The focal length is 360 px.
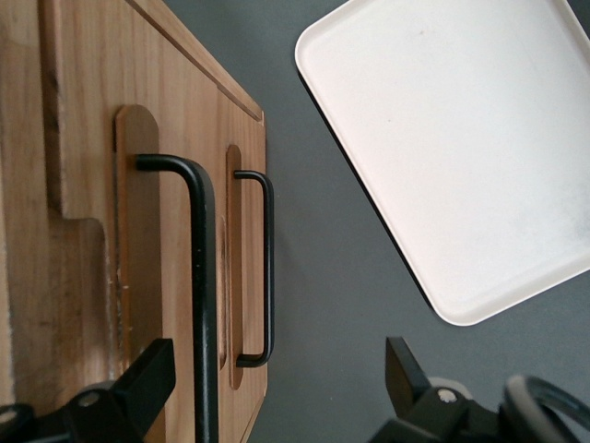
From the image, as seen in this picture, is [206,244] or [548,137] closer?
[206,244]

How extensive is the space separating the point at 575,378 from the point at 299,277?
0.330 metres

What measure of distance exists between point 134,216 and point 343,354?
0.346 metres

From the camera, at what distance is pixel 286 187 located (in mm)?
421

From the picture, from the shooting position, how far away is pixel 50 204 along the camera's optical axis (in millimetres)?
114

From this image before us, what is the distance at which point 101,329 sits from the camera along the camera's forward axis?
136mm

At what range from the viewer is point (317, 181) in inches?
16.34

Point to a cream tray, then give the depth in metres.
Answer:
(461, 138), 0.390 metres

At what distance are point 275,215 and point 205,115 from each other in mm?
202

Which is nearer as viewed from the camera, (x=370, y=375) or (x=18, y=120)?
(x=18, y=120)

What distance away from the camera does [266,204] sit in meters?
0.295

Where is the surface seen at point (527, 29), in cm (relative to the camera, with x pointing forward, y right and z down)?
(37.3, 24.2, -20.3)

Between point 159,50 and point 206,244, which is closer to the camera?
point 206,244

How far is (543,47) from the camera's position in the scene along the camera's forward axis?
14.66 inches

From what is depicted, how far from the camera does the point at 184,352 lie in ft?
0.642

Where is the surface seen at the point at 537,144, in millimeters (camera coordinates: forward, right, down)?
(380, 258, -84)

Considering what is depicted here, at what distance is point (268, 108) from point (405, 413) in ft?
1.212

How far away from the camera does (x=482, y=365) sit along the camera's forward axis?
1.333 feet
